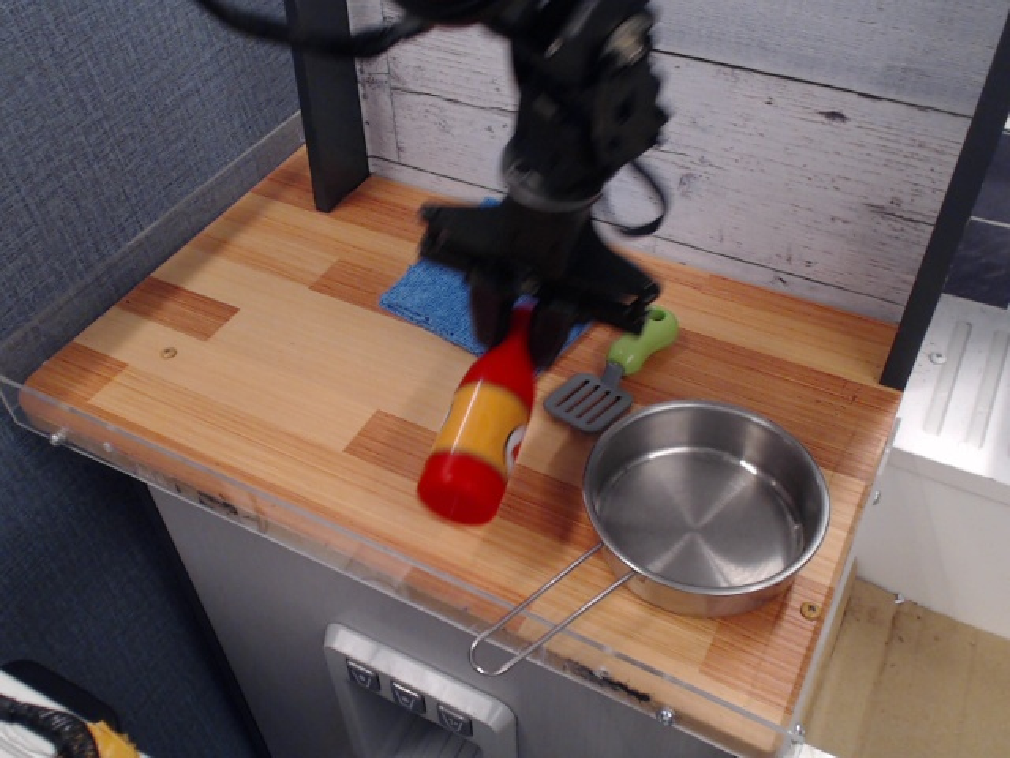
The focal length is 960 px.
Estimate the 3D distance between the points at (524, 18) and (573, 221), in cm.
11.6
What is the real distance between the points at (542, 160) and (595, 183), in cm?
2.4
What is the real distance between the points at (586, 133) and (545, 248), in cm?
6.2
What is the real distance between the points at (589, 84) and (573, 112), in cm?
3.4
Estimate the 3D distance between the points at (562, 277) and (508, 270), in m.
0.031
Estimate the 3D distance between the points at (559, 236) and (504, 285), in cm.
5.2
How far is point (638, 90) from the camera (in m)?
0.315
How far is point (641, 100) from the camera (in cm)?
32.1
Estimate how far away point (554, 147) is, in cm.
33.3
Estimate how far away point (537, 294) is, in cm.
41.0
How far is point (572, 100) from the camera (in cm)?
32.7
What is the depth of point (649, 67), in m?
0.309
